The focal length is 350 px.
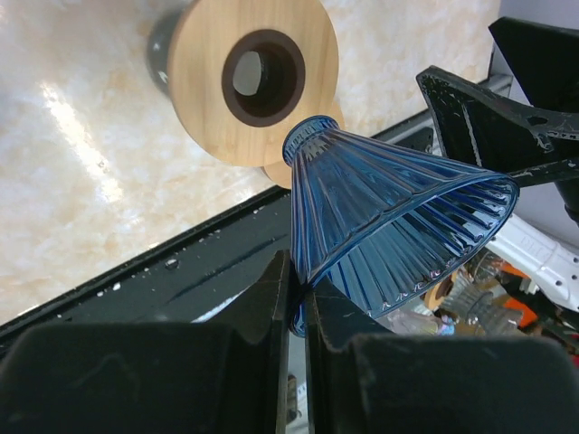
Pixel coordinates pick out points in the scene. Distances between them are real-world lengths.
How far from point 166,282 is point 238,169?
0.165 m

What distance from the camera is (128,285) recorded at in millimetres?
407

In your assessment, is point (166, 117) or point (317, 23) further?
point (166, 117)

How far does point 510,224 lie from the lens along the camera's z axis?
1.460 feet

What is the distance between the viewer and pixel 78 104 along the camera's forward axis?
0.298 m

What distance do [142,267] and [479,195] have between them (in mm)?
372

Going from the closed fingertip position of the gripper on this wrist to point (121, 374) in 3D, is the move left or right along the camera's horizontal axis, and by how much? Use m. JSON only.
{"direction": "left", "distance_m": 0.016}

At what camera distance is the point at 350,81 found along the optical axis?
1.469 ft

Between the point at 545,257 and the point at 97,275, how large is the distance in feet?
1.758

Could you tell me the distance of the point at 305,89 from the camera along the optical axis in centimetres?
24.8

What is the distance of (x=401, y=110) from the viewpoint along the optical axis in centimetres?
52.5

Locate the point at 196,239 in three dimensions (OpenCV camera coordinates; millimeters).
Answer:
(-119, 26, 432)

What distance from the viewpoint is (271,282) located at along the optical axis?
106 mm

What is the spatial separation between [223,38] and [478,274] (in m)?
0.710

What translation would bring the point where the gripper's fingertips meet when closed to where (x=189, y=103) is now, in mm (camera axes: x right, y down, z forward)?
(-63, -87, 60)

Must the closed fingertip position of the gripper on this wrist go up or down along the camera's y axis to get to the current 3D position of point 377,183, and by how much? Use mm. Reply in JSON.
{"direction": "up", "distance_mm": 30}

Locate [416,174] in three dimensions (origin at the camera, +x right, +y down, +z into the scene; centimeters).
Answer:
(4.0, -1.4, 11.4)

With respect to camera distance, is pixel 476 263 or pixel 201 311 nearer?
pixel 201 311

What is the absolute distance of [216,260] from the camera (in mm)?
462

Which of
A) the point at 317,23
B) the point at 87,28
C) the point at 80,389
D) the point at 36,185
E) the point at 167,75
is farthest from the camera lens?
the point at 36,185

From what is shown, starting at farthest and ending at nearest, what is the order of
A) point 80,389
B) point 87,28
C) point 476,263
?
point 476,263
point 87,28
point 80,389

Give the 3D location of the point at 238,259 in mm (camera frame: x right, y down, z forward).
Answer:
(-76, 58, 482)

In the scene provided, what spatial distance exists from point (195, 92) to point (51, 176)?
194mm

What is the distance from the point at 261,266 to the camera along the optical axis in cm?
50.8

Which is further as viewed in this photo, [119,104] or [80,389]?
[119,104]

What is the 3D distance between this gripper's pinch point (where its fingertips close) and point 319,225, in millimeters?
38

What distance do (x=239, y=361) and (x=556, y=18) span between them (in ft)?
2.358
